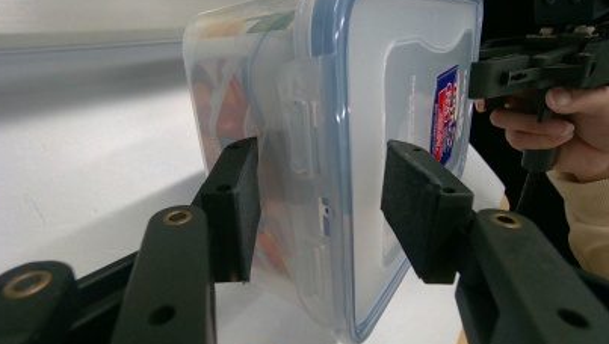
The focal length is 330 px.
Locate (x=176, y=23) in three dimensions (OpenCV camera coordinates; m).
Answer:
(-0.094, -0.108, 0.235)

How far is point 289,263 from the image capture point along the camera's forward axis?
141 mm

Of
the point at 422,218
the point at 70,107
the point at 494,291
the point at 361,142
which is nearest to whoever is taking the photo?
the point at 494,291

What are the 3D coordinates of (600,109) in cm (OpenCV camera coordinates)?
(20.4, -4.3, 22.7)

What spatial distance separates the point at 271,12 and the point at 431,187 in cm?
7.3

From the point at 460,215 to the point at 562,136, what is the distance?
231 mm

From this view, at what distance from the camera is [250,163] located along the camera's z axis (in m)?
0.099

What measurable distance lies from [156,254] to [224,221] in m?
0.021

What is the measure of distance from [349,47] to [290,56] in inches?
0.72

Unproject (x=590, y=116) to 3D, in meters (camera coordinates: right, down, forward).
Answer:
(0.206, -0.040, 0.238)

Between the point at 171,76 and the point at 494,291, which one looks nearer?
the point at 494,291

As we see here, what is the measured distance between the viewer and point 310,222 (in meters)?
0.119

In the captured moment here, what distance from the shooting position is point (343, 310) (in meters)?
0.129

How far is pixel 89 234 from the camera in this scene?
14.2 cm

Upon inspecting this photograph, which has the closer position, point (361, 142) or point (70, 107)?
point (361, 142)

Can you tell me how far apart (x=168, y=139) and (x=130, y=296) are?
0.510 ft

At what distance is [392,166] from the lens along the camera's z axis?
108 mm

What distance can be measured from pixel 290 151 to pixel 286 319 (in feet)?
0.348

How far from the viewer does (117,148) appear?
0.172 metres

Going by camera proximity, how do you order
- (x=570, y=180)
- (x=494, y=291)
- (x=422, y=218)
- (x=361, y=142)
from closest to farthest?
(x=494, y=291) < (x=422, y=218) < (x=361, y=142) < (x=570, y=180)

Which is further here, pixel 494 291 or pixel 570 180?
pixel 570 180

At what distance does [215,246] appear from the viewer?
3.22 inches

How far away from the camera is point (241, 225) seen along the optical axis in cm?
8.3
